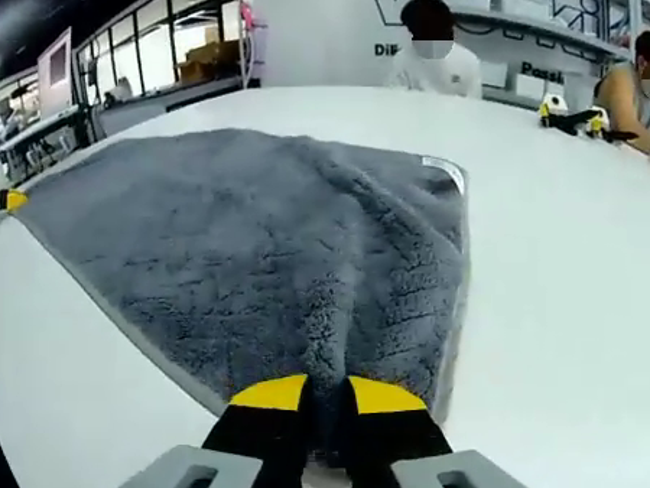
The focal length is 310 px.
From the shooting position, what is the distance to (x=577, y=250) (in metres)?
0.19

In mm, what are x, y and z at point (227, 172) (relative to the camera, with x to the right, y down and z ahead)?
(-106, -78, 317)

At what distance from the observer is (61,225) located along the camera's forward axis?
0.845 feet

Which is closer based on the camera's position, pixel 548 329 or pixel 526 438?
pixel 526 438

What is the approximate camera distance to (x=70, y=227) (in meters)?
0.25

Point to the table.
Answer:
[592, 211]

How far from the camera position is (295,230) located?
210 mm

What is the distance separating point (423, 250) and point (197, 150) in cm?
36.1

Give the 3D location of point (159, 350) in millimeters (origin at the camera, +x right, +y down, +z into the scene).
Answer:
(-87, 57, 138)

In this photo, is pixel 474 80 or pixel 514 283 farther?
pixel 474 80

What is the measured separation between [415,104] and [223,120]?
46.1 cm

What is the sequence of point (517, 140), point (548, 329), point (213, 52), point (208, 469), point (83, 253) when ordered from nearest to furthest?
point (208, 469) → point (548, 329) → point (83, 253) → point (517, 140) → point (213, 52)

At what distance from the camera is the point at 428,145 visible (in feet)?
1.29

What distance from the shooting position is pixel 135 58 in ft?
12.54

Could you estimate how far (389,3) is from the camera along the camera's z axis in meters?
1.99

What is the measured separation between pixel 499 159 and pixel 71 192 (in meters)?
0.61

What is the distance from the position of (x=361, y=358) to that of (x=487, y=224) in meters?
0.16

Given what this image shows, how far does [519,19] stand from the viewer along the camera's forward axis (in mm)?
1346
